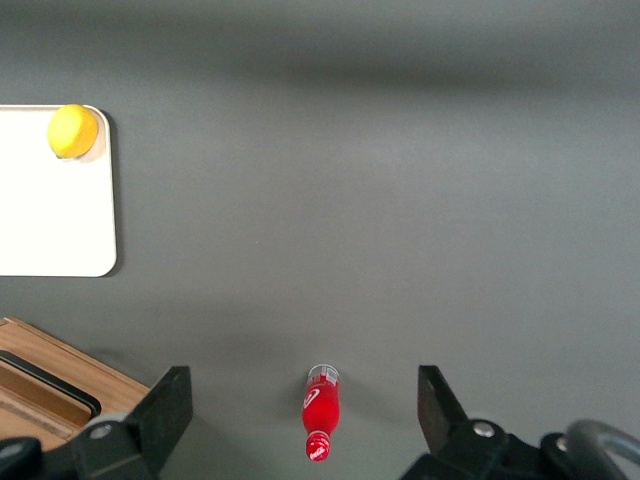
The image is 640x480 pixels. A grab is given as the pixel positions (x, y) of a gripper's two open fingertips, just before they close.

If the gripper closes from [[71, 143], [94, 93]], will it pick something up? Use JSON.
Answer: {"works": false, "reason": "finger_hits_object"}

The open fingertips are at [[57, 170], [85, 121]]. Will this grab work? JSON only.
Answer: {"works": false, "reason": "finger_hits_object"}

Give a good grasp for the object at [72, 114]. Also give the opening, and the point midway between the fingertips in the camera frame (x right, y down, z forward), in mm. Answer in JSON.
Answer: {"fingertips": [[67, 161], [91, 108]], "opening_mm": 90, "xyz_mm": [-374, -161, 584]}

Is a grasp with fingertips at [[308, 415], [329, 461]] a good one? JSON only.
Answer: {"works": true}

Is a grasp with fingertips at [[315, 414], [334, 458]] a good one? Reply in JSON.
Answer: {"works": true}

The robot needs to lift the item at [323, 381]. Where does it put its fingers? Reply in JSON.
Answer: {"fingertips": [[297, 431], [335, 452]]}

